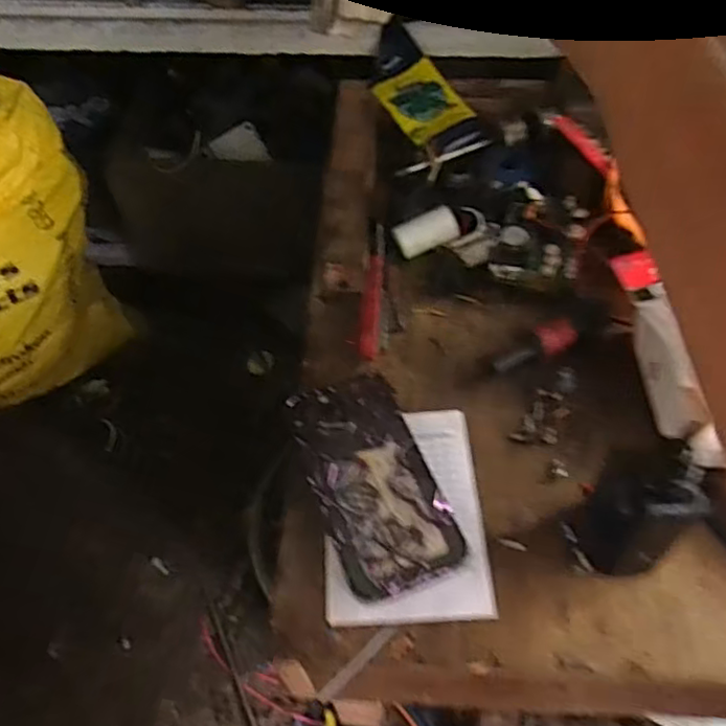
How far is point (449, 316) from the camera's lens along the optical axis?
0.555m

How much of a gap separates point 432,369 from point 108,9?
0.550m

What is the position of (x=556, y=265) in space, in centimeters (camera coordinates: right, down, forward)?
(16.7, -8.5, 57.4)

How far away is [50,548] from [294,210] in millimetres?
537

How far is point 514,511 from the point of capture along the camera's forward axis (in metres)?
0.446

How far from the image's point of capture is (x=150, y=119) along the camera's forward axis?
3.067ft

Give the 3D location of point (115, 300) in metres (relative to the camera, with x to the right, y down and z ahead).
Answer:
(-0.356, -0.090, 0.954)

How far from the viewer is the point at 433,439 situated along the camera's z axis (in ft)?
1.577

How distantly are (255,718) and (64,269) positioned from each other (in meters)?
0.560

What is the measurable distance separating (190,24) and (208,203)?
10.56 inches

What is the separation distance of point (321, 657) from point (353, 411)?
166mm

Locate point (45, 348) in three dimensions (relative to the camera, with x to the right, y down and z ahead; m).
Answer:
(-0.406, -0.018, 0.848)

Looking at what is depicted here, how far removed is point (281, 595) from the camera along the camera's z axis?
1.370 ft

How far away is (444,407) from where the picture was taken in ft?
1.672

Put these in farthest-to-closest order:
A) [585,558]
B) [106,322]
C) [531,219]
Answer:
[106,322] → [531,219] → [585,558]

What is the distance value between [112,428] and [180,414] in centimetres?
9.1

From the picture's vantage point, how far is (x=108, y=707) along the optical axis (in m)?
0.682

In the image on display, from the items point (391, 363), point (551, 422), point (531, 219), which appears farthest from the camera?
point (531, 219)

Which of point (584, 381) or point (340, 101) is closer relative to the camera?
point (584, 381)

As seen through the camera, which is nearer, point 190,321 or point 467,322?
point 467,322

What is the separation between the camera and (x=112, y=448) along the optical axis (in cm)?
87.7

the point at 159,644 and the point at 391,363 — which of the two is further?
the point at 159,644

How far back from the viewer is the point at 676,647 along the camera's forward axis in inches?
15.43
